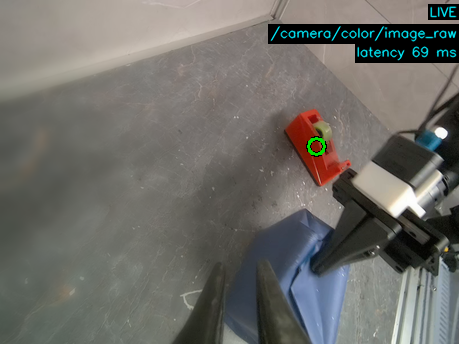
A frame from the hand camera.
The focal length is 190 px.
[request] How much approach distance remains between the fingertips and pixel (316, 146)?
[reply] 12.6 inches
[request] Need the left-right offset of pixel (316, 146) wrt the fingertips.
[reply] 6.4 inches right
